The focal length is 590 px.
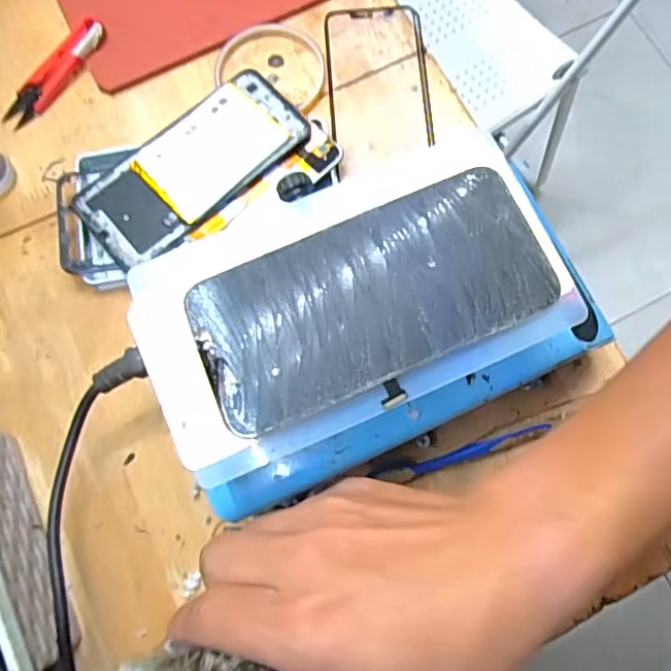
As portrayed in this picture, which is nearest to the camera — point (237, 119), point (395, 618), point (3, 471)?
point (395, 618)

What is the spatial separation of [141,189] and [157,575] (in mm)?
248

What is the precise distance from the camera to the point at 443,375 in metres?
0.258

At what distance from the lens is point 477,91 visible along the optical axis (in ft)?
2.488

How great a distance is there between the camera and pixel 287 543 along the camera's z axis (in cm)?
23.2

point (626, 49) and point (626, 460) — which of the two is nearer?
point (626, 460)

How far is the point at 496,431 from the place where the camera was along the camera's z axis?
0.376 meters

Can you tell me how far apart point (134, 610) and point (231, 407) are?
0.634 ft

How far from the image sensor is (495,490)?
0.239m

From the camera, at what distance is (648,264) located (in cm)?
113.7

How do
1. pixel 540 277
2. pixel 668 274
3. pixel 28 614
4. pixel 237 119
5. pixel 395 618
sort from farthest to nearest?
pixel 668 274, pixel 237 119, pixel 28 614, pixel 540 277, pixel 395 618

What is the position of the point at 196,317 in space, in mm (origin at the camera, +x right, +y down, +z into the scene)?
(-61, -8, 262)

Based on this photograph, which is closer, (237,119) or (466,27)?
(237,119)

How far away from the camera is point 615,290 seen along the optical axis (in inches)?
44.44

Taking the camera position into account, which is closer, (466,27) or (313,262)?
(313,262)

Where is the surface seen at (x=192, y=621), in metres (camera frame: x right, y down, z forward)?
(-0.055, 0.109, 0.235)

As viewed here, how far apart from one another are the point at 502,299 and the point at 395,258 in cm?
5.1

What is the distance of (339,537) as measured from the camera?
0.741 feet

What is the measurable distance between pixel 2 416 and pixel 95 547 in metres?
0.105

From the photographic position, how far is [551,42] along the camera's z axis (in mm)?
771

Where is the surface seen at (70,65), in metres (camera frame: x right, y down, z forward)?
(-0.196, -0.201, 0.439)

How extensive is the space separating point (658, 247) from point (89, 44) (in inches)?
43.00

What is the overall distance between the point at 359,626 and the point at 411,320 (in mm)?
120
